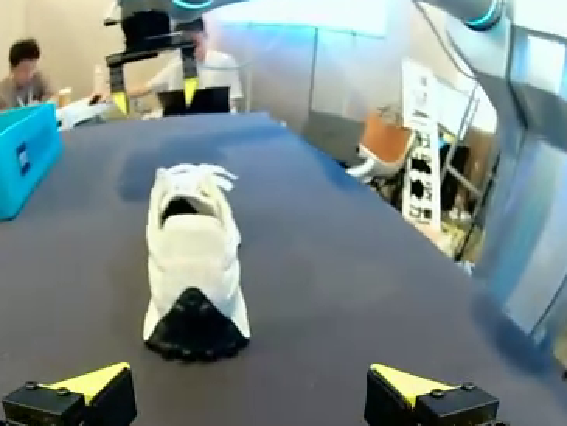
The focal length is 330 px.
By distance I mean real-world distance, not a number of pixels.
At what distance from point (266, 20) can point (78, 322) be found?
79.67 inches

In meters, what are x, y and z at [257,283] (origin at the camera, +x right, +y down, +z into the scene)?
(-0.028, 0.076, 0.346)

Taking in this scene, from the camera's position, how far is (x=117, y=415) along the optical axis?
0.251ft

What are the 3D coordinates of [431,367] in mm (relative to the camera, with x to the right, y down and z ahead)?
(141, 139, 260)

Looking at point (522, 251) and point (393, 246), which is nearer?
point (393, 246)

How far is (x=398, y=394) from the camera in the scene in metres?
0.079

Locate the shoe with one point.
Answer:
(194, 263)

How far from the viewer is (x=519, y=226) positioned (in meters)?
0.567

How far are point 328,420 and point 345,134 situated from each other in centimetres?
155.0

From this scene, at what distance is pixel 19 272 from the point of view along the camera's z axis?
0.302 meters

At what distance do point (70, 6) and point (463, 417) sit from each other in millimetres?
2843

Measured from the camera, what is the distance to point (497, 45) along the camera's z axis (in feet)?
1.579

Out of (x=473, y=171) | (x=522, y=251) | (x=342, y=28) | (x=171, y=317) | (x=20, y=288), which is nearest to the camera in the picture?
(x=171, y=317)

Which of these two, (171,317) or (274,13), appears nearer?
(171,317)

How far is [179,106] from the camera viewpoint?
1456 mm

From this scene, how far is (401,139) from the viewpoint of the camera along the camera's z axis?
73.37 inches

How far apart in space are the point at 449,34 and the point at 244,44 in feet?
5.884

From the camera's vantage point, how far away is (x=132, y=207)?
469mm
